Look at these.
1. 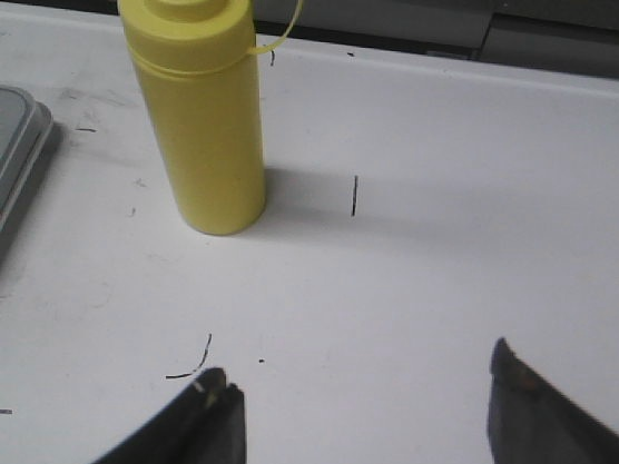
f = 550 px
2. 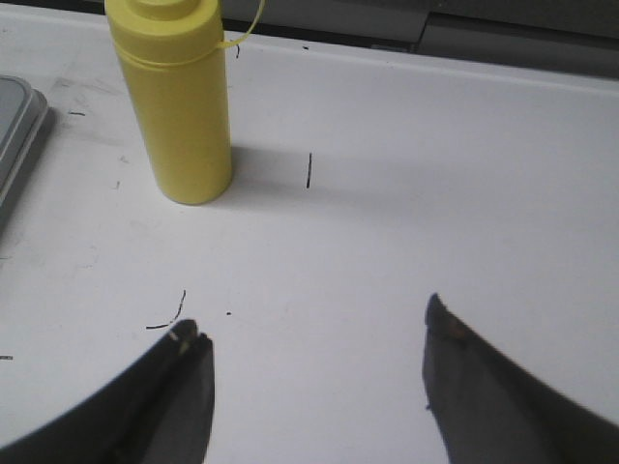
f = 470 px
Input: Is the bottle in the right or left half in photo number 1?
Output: left
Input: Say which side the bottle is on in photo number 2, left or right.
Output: left
